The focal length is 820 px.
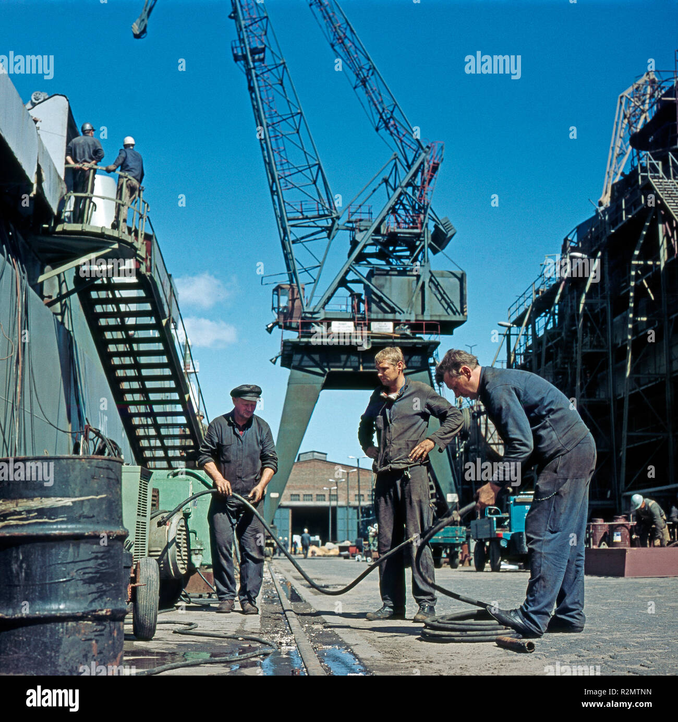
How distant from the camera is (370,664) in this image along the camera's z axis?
4129mm

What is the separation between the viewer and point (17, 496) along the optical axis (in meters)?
3.49

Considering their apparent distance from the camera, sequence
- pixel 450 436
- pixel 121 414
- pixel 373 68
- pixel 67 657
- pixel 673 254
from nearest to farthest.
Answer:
pixel 67 657 < pixel 450 436 < pixel 121 414 < pixel 673 254 < pixel 373 68

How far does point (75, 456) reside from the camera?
3580 millimetres

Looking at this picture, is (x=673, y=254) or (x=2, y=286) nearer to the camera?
(x=2, y=286)

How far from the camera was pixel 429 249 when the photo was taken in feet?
112

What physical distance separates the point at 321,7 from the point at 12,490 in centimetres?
3650

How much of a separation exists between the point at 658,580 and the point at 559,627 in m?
8.97

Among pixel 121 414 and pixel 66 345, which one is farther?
pixel 121 414

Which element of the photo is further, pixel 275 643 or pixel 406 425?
pixel 406 425

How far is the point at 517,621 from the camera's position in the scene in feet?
15.6

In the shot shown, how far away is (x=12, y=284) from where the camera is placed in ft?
37.0

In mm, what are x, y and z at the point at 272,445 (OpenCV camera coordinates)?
(-612, 780, 7504)

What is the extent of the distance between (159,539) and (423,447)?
2222 millimetres

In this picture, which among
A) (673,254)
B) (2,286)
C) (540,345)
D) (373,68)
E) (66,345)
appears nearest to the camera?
(2,286)

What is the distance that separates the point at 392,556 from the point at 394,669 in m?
2.37

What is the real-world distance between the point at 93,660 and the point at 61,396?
11.5m

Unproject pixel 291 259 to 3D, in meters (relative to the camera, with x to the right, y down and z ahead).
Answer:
(-1.98, -4.21, 33.81)

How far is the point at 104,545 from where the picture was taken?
11.8ft

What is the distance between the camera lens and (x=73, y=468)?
358cm

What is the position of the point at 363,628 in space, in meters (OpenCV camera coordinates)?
(0.18, 1.92, 5.85)
